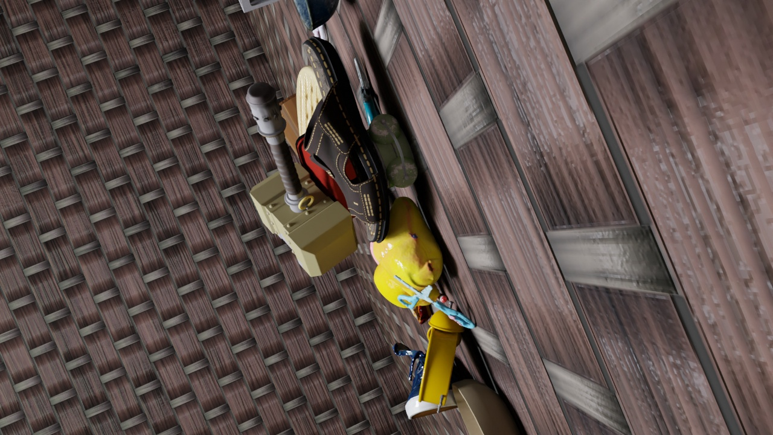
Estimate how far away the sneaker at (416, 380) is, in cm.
97.0
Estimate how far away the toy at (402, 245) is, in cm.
79.8
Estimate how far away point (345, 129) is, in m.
0.65
